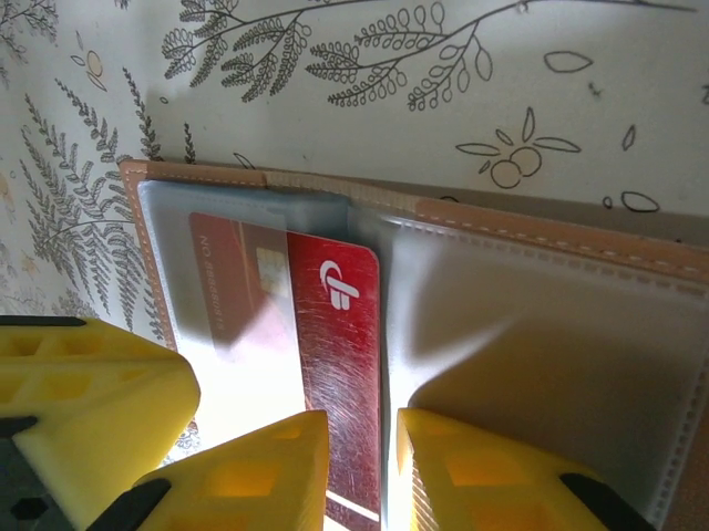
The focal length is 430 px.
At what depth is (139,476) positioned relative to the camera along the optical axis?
10.3 cm

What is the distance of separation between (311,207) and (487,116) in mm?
37

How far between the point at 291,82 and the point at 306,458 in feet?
0.244

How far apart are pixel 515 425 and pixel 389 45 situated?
0.076 meters

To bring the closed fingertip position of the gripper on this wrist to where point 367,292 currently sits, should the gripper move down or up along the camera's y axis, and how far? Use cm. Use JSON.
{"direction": "up", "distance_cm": 3.0}

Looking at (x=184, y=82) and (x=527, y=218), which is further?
(x=184, y=82)

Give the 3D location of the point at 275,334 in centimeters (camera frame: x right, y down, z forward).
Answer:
(-2.1, 1.7, 10.8)

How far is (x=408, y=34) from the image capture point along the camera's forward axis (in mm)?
75

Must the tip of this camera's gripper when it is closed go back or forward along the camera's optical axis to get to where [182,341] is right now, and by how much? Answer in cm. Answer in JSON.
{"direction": "forward", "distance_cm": 4.6}

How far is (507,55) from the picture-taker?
0.221 feet

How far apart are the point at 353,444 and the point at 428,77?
0.087 meters

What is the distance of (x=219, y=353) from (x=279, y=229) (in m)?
0.055

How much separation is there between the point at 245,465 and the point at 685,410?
0.070m

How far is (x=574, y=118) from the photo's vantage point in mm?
65

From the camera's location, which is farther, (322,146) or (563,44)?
(322,146)

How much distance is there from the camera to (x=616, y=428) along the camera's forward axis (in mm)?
74

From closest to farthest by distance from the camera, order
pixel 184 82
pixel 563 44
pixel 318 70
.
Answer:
1. pixel 563 44
2. pixel 318 70
3. pixel 184 82

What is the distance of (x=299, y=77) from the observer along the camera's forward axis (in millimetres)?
91

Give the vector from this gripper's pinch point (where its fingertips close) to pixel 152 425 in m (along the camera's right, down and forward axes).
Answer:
(-0.052, 0.004, 0.012)

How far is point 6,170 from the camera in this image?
202mm

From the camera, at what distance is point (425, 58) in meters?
0.075

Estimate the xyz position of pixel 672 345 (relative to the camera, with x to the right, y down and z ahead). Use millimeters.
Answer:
(48, 12, 65)

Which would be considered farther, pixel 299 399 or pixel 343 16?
pixel 299 399

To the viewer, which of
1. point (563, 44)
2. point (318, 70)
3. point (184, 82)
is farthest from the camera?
point (184, 82)

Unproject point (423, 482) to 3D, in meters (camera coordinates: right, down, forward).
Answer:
(0.009, 0.031, 0.061)

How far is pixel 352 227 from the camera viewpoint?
91mm

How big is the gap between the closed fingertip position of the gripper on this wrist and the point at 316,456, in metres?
0.023
